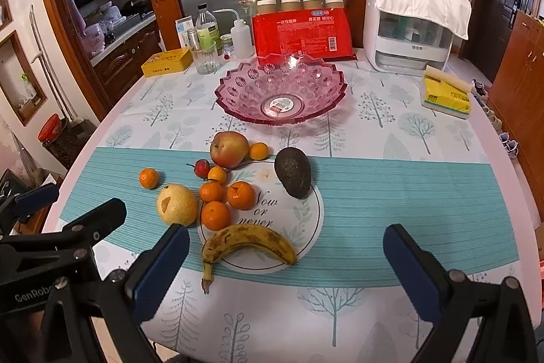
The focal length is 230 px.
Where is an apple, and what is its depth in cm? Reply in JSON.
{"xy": [229, 150], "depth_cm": 37.5}
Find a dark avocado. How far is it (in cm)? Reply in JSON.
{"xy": [292, 167], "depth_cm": 35.3}
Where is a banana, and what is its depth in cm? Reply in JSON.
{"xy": [233, 238], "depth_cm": 30.5}
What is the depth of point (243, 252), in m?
0.32
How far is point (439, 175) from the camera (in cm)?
37.7
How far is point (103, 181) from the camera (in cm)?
41.6
